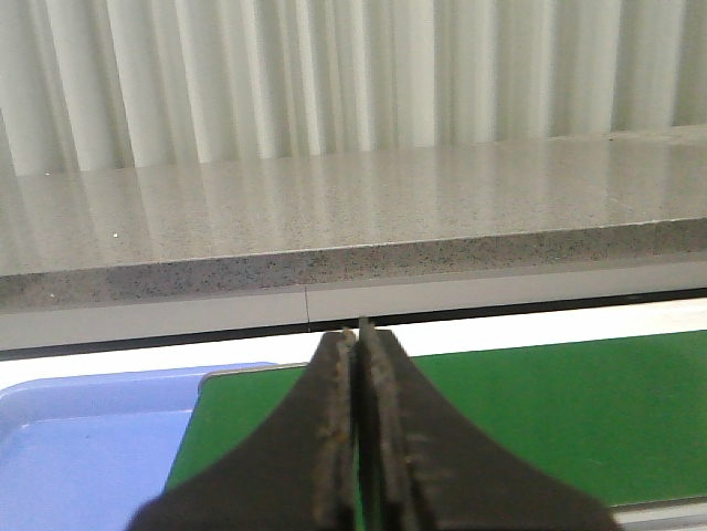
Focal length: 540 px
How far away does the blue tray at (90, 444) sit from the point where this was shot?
428 millimetres
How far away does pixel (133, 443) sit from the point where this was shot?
426 millimetres
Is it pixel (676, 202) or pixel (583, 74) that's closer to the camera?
Pixel (676, 202)
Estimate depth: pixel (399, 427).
78 millimetres
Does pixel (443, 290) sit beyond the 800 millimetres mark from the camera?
No
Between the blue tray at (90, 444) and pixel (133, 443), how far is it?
35 millimetres
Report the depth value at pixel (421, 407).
84 millimetres
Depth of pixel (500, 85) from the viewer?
1040 millimetres
